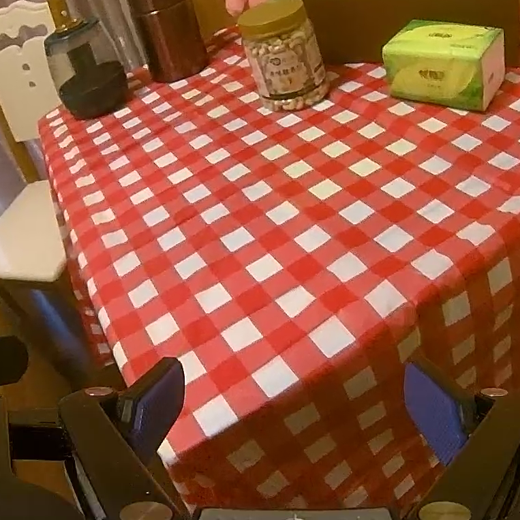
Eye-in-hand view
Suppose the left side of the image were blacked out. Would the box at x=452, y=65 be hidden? No
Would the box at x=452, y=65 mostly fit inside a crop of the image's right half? Yes
